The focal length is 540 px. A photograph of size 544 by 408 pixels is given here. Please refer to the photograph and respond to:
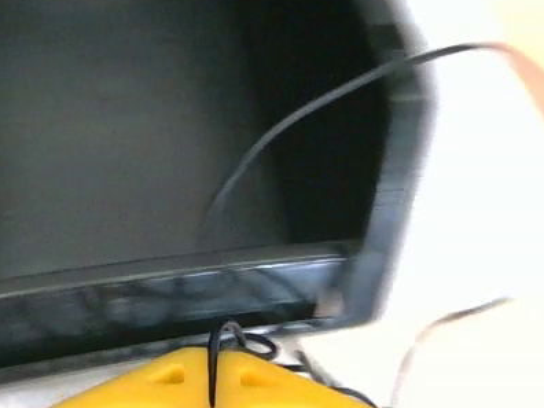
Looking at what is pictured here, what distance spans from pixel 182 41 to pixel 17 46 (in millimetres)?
59

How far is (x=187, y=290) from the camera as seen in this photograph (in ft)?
0.416

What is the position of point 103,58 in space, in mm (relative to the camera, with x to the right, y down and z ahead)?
(-60, -52, 185)

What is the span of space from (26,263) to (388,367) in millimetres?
118

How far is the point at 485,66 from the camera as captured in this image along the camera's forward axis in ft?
0.791

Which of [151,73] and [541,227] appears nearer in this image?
[151,73]

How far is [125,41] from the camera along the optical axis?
0.622 ft

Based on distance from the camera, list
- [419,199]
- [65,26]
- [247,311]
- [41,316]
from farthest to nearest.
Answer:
[419,199] → [65,26] → [247,311] → [41,316]

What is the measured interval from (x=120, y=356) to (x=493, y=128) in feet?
0.577

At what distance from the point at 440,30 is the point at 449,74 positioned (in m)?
0.022

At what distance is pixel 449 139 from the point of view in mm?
221

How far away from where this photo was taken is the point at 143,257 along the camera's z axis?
16.5 centimetres

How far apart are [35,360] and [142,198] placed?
0.066m

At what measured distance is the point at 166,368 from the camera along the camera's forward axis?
83mm

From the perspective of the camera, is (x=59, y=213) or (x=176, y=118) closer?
(x=59, y=213)

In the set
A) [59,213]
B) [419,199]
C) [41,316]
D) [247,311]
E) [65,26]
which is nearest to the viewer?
[41,316]

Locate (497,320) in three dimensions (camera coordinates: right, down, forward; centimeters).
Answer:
(7.8, 4.1, 20.0)

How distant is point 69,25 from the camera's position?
0.606ft

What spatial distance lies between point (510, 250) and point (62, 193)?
16.2 cm

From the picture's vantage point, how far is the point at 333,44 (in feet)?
0.451

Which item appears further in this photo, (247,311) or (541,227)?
(541,227)

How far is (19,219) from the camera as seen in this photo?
0.513 ft

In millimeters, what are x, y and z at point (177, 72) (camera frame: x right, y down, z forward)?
(-34, -48, 192)
